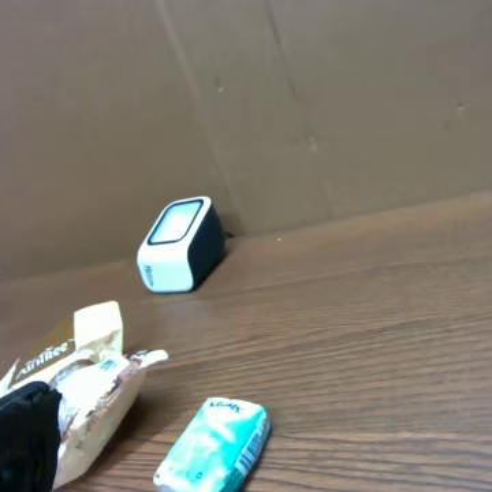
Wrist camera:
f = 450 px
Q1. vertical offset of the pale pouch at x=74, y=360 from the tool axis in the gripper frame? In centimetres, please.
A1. The TCP, moving up or down in the end effector's frame to center on the pale pouch at x=74, y=360, needs to go 19.2cm down.

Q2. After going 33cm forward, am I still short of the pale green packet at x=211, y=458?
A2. No

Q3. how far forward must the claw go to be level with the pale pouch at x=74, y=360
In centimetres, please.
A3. The gripper's remaining advance to be level with the pale pouch at x=74, y=360 is 24.8cm.

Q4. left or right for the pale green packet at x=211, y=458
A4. Relative to the end effector, the pale green packet at x=211, y=458 falls on the left.

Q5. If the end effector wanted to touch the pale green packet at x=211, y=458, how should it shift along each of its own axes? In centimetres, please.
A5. In the end effector's own frame, reaching the pale green packet at x=211, y=458 takes a move of 5.4cm to the left, 17.9cm down and 13.5cm forward.

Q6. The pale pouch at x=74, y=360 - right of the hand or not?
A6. No

